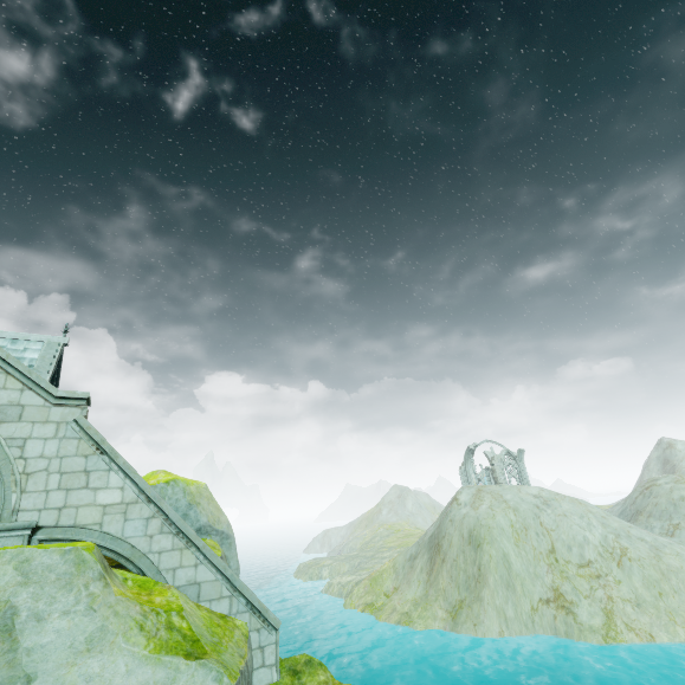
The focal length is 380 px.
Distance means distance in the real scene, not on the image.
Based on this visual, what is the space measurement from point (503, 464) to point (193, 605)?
56.0m

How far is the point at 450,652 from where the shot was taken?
24663 millimetres

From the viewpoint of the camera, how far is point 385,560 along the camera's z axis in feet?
150

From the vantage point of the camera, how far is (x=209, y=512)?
13.5 meters

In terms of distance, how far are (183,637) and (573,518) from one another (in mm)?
29378

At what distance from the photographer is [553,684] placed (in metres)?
22.1

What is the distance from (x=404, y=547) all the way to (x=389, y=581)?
709 inches

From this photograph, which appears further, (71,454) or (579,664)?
(579,664)

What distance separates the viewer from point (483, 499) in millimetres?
30787

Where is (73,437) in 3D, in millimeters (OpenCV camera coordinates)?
(-6509, 2297, 9050)

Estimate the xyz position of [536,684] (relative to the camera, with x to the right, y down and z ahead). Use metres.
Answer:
(11.00, 19.48, 22.29)

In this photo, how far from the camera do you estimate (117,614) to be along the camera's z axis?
652 centimetres

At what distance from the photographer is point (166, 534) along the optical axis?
9206mm

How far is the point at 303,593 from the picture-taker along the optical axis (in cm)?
4878

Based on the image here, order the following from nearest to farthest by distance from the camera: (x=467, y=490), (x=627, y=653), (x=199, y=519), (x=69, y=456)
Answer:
1. (x=69, y=456)
2. (x=199, y=519)
3. (x=627, y=653)
4. (x=467, y=490)

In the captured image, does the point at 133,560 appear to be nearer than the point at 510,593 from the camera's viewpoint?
Yes

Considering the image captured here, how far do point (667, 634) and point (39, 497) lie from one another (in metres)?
30.5

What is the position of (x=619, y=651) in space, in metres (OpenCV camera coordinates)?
(14.87, 16.64, 21.15)

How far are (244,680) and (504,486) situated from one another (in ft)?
96.0

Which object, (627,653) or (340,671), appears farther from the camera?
(340,671)

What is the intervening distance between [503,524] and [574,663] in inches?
309

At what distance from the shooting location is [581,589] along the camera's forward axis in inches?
962

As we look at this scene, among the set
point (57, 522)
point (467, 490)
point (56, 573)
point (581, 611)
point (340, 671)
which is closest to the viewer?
point (56, 573)
